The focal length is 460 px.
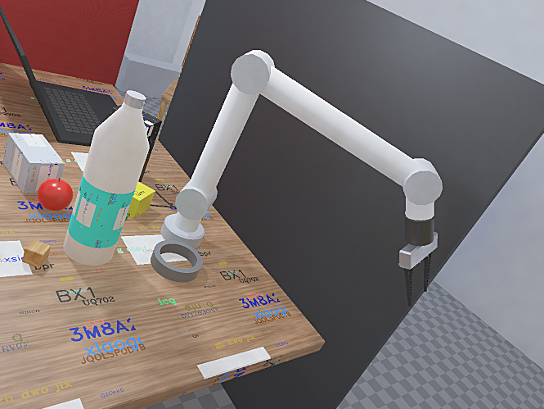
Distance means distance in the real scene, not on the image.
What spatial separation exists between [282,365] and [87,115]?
2.998ft

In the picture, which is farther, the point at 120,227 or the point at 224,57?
the point at 224,57

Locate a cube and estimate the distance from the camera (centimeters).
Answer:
[36,253], 73.9 centimeters

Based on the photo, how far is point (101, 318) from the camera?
28.35 inches

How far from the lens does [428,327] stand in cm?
248.4

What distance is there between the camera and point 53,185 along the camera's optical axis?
34.05 inches

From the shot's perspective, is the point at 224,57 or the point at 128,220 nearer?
the point at 128,220

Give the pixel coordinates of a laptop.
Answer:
(65, 103)

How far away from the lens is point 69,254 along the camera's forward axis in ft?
2.63

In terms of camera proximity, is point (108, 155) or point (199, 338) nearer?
point (108, 155)

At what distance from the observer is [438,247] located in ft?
3.32

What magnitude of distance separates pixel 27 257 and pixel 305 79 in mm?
865

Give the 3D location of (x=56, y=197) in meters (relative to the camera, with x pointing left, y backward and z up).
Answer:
(0.407, -0.862, 0.012)

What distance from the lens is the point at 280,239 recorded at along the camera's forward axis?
1.37 m

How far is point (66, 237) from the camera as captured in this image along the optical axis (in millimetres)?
804

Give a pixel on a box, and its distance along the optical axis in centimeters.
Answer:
(31, 161), 87.5 centimeters

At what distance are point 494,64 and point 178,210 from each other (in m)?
0.70

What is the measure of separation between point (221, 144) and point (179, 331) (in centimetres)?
35.0

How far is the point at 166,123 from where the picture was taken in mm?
1835

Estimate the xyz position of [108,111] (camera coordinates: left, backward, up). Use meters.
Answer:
(0.491, -1.374, 0.280)
